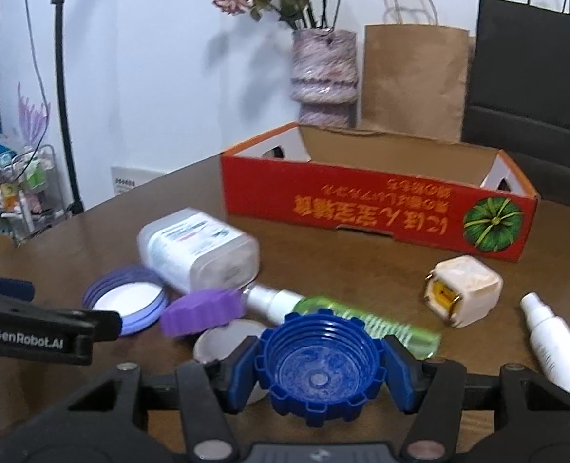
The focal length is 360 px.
### Work out whether the white spray bottle seen at (557,345) or the cream cube-shaped gadget seen at (464,289) is the more distant one. Reply in plain English.
Farther: the cream cube-shaped gadget

### Estimate depth: the dark blue ridged cap seen at (320,357). Give it in centimeters. Reply in plain English.
I'd estimate 13.5 centimetres.

### How far from the camera would you say the open red cardboard box seen at (379,206) is (centimeters)? Reply in plain English.
34.2 centimetres from the camera.

### Give the depth of the spot at (137,212) relative to the camera. Give it in centimeters. Reply in plain English.
It's 43.7 centimetres away.

### Which one is more distant from the lens: the spot at (215,370) or the spot at (544,235)? Reply in plain English.
I'd go with the spot at (544,235).

### Which is closer to where the photo was taken from, the spot at (134,63) or the spot at (423,71)? Reply in plain English.
The spot at (423,71), it seems.

